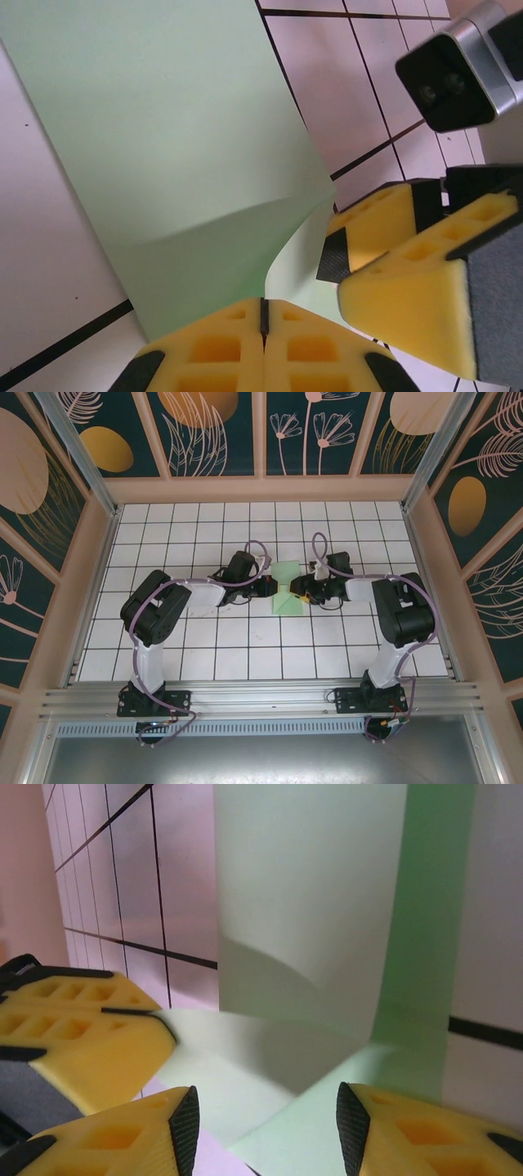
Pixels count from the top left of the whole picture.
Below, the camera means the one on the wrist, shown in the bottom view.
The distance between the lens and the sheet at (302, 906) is 107 millimetres.
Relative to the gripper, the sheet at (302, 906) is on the right.
